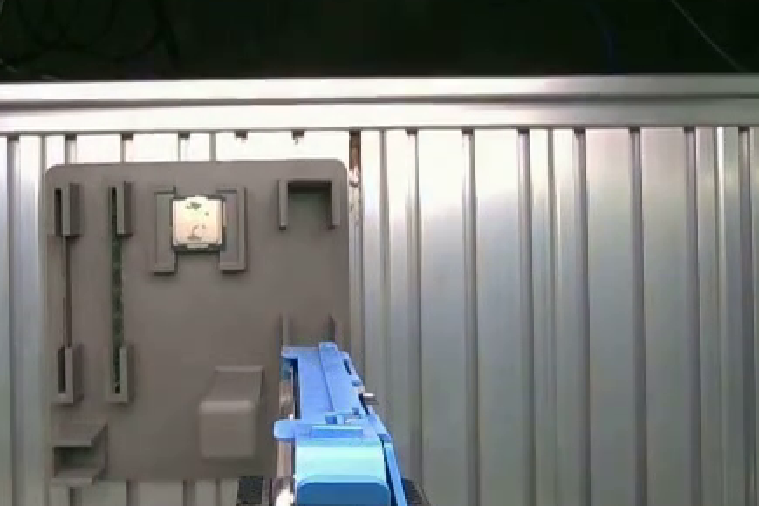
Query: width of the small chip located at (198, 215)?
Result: I'd put it at 3 cm.
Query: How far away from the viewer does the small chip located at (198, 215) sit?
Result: About 46 cm from the camera.
